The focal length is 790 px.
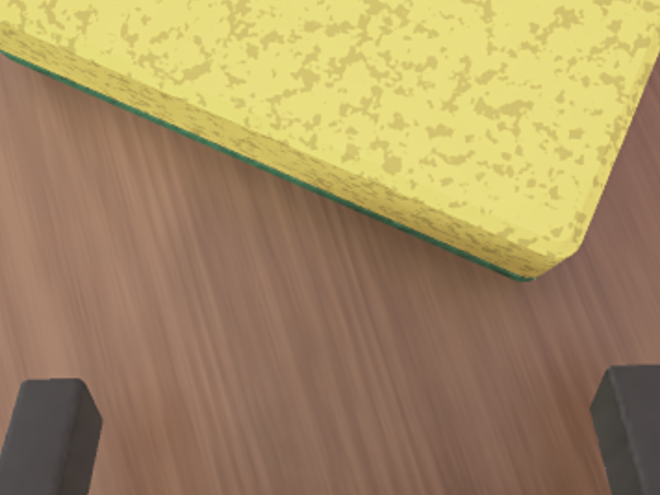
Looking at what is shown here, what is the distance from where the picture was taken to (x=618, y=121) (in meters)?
0.111

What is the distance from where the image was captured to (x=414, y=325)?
14.1cm

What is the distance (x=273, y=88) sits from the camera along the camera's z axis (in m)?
0.116

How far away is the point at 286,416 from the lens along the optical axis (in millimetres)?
140

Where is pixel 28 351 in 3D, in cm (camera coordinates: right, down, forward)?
(-5.5, 1.9, 14.6)

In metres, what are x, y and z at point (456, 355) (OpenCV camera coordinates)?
(0.022, 0.019, 0.140)

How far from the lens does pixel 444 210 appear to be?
0.369ft

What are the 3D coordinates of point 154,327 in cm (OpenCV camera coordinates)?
(-3.2, 1.4, 14.5)

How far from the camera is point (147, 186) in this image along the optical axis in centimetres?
14.9

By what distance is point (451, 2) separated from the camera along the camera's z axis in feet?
0.379

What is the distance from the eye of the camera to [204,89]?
0.116 meters

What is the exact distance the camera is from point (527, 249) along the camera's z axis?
0.367ft
